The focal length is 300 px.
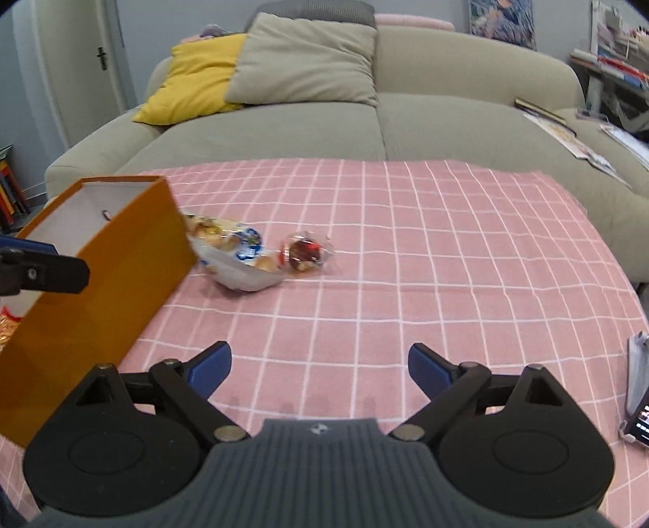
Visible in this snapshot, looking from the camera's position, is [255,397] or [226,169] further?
[226,169]

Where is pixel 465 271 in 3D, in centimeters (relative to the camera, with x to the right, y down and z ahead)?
(15.4, -0.3, 30.1)

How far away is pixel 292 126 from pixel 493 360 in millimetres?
640

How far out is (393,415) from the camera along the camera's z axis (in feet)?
0.68

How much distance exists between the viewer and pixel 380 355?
0.24m

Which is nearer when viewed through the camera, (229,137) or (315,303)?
(315,303)

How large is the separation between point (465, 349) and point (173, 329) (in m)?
0.28

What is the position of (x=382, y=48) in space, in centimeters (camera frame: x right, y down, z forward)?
(22.3, -81.7, 86.3)

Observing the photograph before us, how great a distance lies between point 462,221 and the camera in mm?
365

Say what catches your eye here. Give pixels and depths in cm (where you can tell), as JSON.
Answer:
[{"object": "pink checked cloth", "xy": [446, 252], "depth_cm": 32.5}, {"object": "clear snack bag", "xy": [235, 256]}, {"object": "small red-wrapped snack", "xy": [303, 254], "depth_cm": 30.2}]

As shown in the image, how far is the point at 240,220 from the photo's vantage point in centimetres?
39.3

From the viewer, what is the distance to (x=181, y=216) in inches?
12.00

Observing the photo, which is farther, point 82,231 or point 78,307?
point 82,231

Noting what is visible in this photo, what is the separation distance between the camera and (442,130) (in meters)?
0.61

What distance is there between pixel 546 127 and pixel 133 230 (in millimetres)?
1022

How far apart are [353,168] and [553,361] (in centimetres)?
41.5

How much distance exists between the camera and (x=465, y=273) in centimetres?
29.8

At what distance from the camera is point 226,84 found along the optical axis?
0.79 metres
